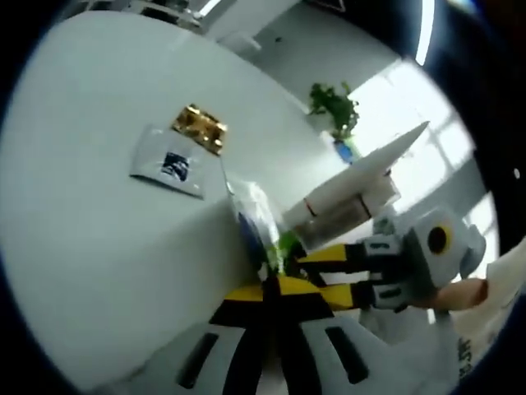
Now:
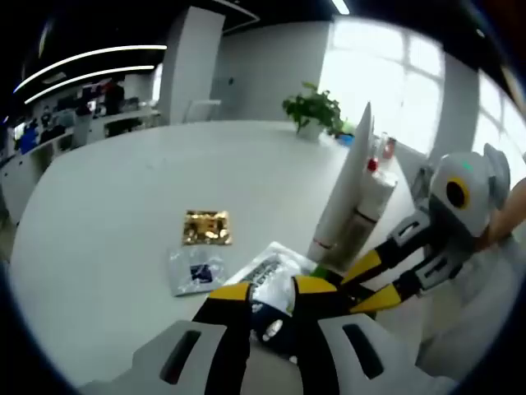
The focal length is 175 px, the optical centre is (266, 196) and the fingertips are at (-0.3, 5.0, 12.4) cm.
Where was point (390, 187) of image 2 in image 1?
[397, 198]
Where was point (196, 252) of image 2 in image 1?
[181, 143]
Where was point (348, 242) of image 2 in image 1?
[334, 221]
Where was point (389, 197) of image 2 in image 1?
[390, 204]
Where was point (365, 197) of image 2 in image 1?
[372, 192]
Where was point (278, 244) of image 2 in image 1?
[259, 188]
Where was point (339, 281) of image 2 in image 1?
[304, 256]
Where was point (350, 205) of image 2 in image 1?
[355, 191]
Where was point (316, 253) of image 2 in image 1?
[297, 215]
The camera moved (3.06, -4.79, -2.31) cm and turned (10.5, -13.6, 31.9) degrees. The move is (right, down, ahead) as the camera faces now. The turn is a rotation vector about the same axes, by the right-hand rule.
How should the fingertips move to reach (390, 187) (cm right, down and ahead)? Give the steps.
In image 1: (397, 198)
Lens distortion: too large to triangulate
Depth by eye: about 13.8 cm
Right of the camera: about 12.0 cm
Down from the camera: about -0.9 cm
Offset = (right, down, depth) - fingertips = (12.0, -0.9, 13.8) - (-0.3, 5.0, 12.4) = (12.3, -5.9, 1.4) cm
Between the fingers? no
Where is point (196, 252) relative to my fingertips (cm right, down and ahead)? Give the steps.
In image 1: (181, 143)
Lens distortion: too large to triangulate
Depth by eye: about 18.6 cm
Right of the camera: about -8.2 cm
Down from the camera: about 6.6 cm
Offset = (right, down, depth) - fingertips = (-8.2, 6.6, 18.6) - (-0.3, 5.0, 12.4) = (-7.9, 1.6, 6.2) cm
Between the fingers? no
